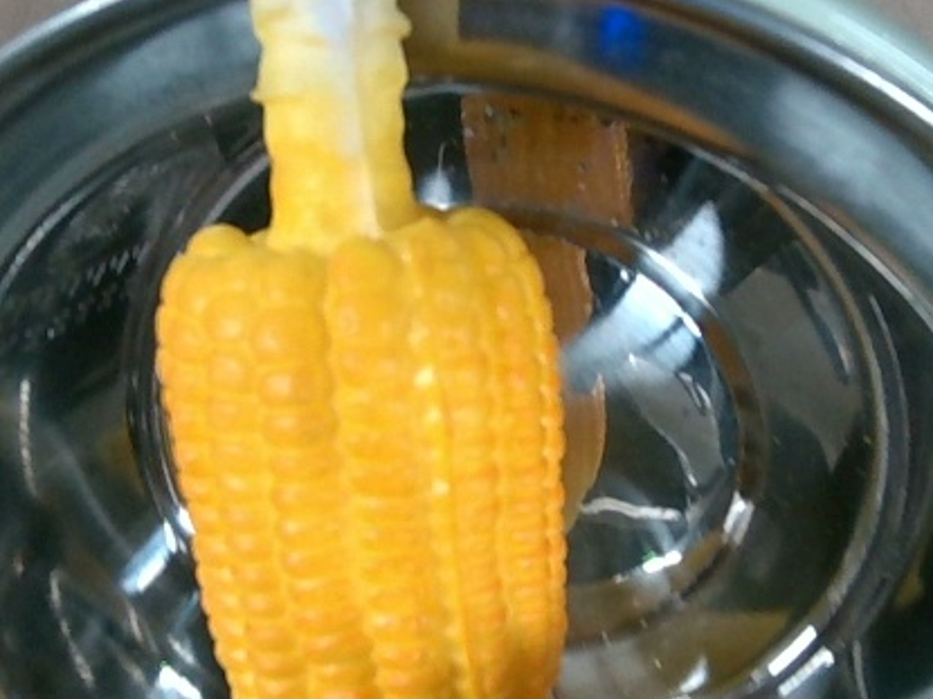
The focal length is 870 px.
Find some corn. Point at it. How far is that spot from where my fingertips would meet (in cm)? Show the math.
Where the fingertips would meet: at (415, 691), depth ≈ 16.4 cm
Corn: at (360, 349), depth ≈ 10.1 cm
Forward = object depth - fingertip depth = 10.1 - 16.4 = -6.3 cm
Right of the fingertips ≈ -0.2 cm
Down from the fingertips ≈ -6.3 cm
Straight-line distance = √(forward² + right² + down²) = √((-6.3)² + (-0.2)² + (-6.3)²) = 8.9 cm
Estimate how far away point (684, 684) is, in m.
0.240
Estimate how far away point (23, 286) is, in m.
0.159
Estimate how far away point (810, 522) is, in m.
0.223
